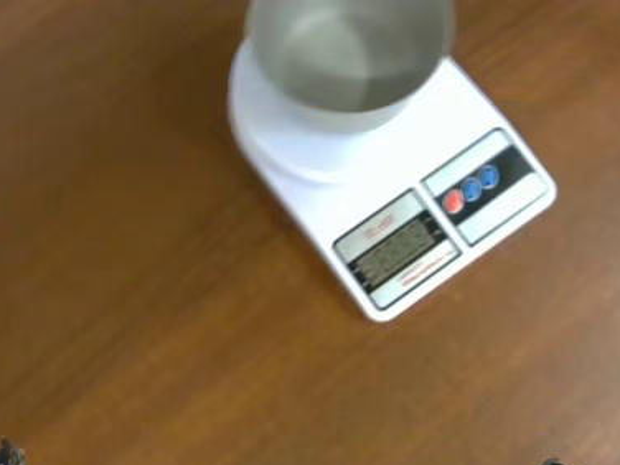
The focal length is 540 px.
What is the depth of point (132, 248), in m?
0.386
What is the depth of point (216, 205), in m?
0.388
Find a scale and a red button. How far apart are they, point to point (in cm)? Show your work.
Scale: at (406, 195), depth: about 35.4 cm
Red button: at (454, 198), depth: about 35.4 cm
Offset across the image: about 3.2 cm
Depth offset = 35.4 - 35.4 = 0.0 cm
Straight-line distance = sqrt(offset across the image^2 + depth offset^2) = sqrt(3.2^2 + 0.0^2) = 3.2 cm
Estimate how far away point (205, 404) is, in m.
0.359
